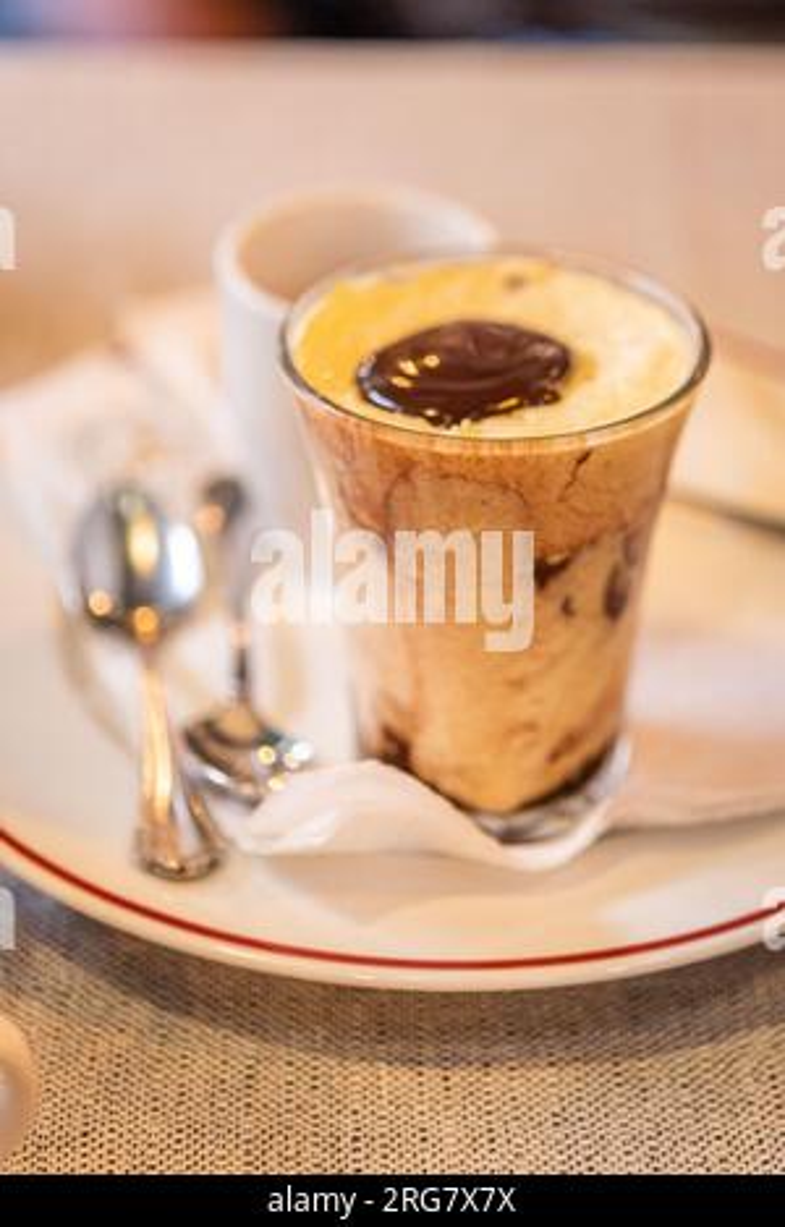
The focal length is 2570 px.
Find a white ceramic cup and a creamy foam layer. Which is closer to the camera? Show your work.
White ceramic cup: at (281, 278), depth ≈ 54.1 cm
Creamy foam layer: at (503, 294), depth ≈ 47.5 cm
Comparison: 47.5 < 54.1
Answer: creamy foam layer
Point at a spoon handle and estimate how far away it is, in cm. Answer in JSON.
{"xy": [168, 794], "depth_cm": 45.2}
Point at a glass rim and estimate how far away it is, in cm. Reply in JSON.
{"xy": [524, 252], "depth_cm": 48.4}
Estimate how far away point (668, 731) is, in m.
0.477
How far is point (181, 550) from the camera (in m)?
0.534
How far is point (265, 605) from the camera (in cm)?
52.1
